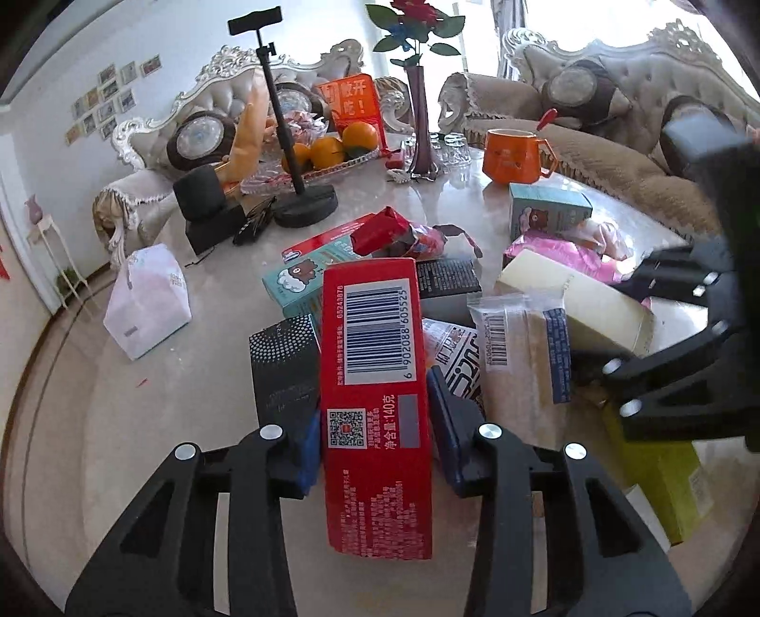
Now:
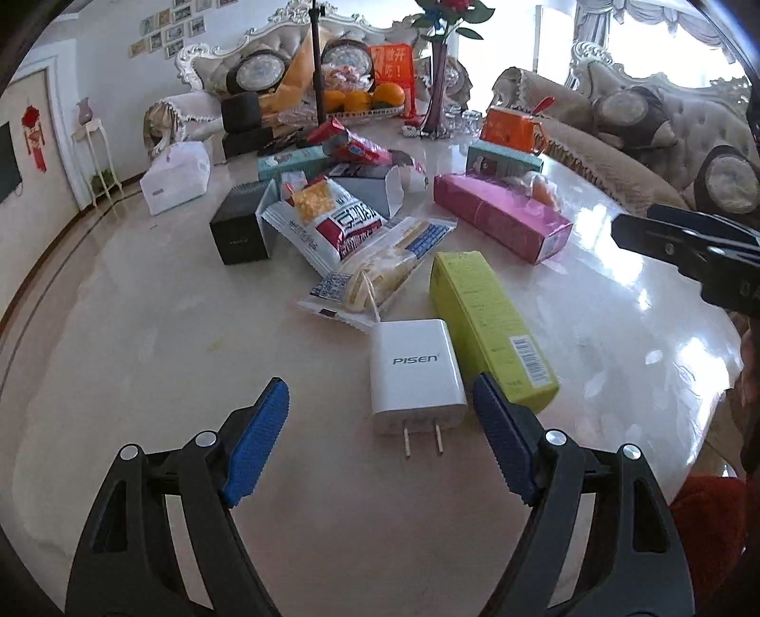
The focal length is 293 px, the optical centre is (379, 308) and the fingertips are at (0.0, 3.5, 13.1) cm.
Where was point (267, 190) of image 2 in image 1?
[313, 351]
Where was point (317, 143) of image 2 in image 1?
[368, 251]
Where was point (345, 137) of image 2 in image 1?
[411, 236]
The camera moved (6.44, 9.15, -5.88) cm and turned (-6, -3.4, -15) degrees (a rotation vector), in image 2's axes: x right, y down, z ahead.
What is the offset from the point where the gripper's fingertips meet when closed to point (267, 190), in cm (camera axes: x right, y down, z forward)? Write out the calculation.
In image 1: (313, 351)
Lens distortion: too large to triangulate
Estimated depth ≈ 21.0 cm
Right of the camera ≈ -9.0 cm
Down from the camera ≈ -9.5 cm
From the fingertips = (right, down, depth) − fingertips = (-9.0, -9.5, 21.0) − (0.0, 3.5, 13.1) = (-9.0, -13.0, 7.9) cm
Is that point where the fingertips would close? no
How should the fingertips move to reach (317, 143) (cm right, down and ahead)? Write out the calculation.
In image 1: (368, 251)
Lens distortion: too large to triangulate
Estimated depth ≈ 21.2 cm
Right of the camera ≈ -5.1 cm
Down from the camera ≈ -13.7 cm
From the fingertips = (right, down, depth) − fingertips = (-5.1, -13.7, 21.2) − (0.0, 3.5, 13.1) = (-5.1, -17.2, 8.1) cm
Is that point where the fingertips would close? no
